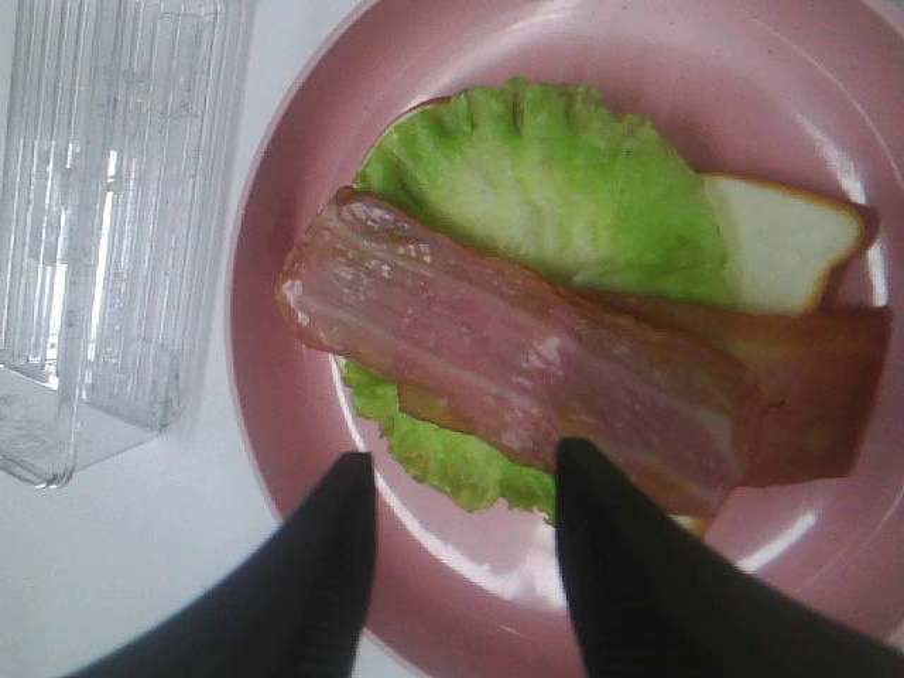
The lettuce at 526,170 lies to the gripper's right.
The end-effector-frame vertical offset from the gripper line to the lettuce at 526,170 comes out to 1.6 inches up.
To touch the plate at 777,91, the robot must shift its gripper 3.2 inches right, 2.4 inches up and 3.1 inches forward.
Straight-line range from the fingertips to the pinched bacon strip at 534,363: 2.5 inches.
